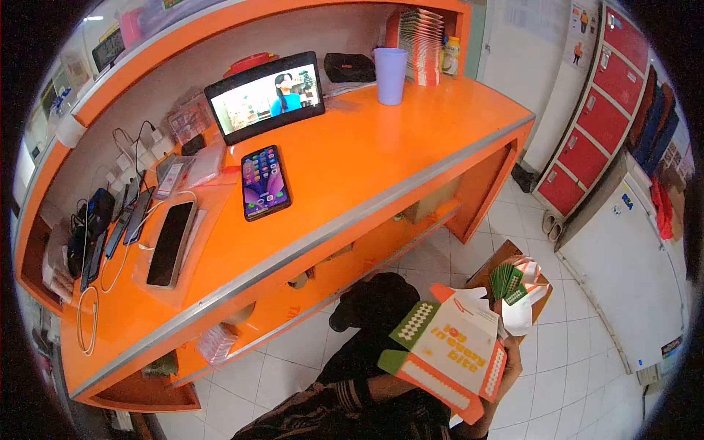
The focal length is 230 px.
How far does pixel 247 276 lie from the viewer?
27.1 cm

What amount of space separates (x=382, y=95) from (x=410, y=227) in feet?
2.436

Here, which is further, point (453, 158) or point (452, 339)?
point (453, 158)

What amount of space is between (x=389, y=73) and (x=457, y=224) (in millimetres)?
945

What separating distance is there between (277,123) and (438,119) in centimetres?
62.7

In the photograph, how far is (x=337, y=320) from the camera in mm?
837

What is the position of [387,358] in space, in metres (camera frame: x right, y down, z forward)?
(0.036, 0.151, 0.231)

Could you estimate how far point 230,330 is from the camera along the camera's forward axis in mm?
822

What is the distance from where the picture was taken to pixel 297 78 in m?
0.394

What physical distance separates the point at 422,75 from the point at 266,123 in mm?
491

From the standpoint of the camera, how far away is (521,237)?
116.6 centimetres

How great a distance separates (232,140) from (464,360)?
2.012ft

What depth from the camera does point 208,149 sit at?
17.12 inches

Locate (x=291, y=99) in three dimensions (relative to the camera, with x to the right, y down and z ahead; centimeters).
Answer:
(-14.4, -29.0, 42.8)

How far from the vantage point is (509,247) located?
0.706 m

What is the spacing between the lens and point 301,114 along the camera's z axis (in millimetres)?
465

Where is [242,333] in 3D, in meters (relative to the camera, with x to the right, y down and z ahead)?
(-0.529, 0.484, 0.871)

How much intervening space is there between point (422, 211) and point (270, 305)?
836 mm

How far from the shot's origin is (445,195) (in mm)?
1053
